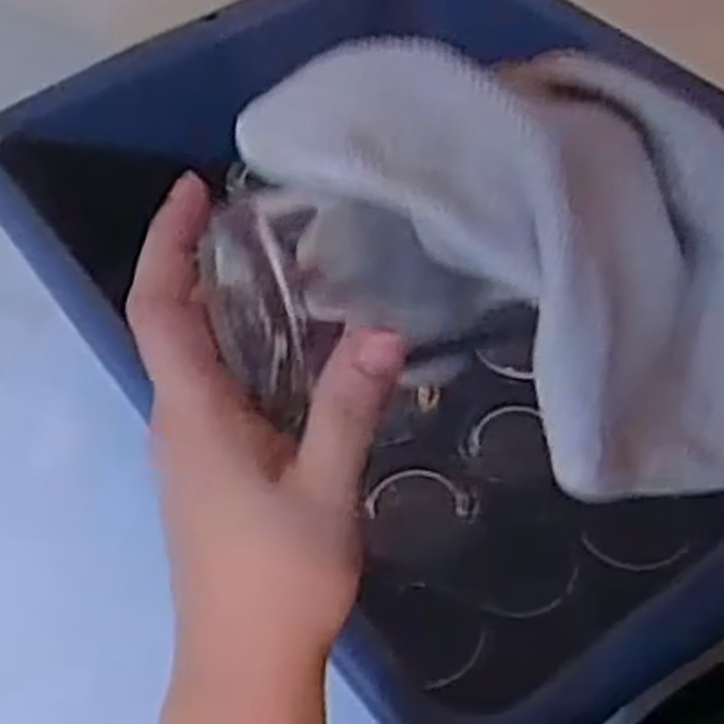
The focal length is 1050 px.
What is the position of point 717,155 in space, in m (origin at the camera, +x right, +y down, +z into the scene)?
(0.106, -0.062, 0.310)

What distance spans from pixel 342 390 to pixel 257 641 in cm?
7.1

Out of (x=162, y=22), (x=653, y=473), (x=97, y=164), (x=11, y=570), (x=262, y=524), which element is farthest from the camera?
(x=162, y=22)

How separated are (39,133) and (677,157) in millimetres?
447

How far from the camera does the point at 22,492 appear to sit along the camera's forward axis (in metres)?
0.61

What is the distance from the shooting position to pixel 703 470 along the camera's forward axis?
0.35 metres

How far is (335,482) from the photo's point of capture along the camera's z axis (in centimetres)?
28.6

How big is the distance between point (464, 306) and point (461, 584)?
24.2cm

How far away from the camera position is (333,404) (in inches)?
11.08

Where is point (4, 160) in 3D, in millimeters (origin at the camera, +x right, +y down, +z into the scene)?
(-208, -117, 629)

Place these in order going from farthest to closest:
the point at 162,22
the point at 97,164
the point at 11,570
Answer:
the point at 162,22, the point at 97,164, the point at 11,570

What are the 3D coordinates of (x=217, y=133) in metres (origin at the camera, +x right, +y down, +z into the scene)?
(-0.092, -0.146, 0.681)

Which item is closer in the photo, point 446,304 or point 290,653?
point 290,653

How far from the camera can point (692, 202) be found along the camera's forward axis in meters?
0.31

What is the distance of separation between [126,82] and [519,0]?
0.867 feet

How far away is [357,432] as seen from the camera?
0.28 m

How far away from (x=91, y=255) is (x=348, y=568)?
0.41 metres

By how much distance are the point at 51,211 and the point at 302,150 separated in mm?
374

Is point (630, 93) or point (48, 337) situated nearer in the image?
point (630, 93)

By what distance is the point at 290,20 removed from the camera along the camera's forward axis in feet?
2.26

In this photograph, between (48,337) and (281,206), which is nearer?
(281,206)

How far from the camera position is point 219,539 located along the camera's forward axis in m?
0.29

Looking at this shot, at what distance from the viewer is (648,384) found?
32.5 cm
